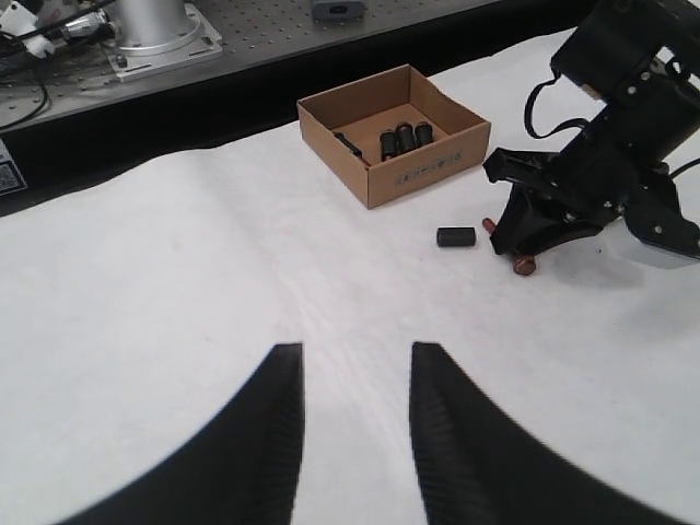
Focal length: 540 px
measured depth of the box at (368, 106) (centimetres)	62.3
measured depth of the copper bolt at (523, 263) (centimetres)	45.6
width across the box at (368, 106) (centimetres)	15.6
